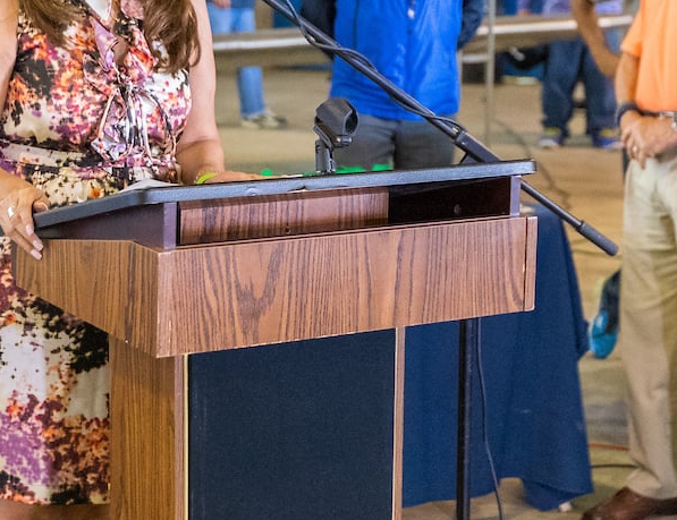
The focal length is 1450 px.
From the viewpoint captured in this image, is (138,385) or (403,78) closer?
(138,385)

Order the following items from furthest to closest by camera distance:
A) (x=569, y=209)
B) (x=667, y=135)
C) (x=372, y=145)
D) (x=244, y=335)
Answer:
(x=569, y=209) > (x=372, y=145) > (x=667, y=135) > (x=244, y=335)

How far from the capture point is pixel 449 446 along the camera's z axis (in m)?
3.14

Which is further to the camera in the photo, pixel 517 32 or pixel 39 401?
pixel 517 32

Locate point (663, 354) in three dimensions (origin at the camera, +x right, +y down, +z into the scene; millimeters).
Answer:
(735, 212, 3315)

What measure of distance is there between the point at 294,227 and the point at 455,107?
2633mm

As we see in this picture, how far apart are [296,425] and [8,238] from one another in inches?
19.3

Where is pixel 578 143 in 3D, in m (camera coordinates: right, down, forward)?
(1.51, -0.73, 9.14)

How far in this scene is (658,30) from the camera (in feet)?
10.4

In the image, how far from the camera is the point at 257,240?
1417 millimetres

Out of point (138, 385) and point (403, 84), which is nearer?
point (138, 385)

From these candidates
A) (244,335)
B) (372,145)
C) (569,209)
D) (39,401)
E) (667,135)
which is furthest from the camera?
(569,209)

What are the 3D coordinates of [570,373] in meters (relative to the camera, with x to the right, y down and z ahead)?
(0.52, 0.25, 3.26)

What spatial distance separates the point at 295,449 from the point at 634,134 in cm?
177

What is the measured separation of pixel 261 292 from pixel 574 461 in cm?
203

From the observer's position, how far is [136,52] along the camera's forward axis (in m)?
1.83

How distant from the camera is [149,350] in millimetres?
1388

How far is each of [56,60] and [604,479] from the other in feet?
7.47

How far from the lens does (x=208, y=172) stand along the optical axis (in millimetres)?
1839

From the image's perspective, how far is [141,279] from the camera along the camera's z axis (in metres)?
1.39

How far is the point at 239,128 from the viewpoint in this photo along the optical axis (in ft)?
31.5

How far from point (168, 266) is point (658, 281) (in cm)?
211

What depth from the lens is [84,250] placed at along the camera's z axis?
1.52 meters
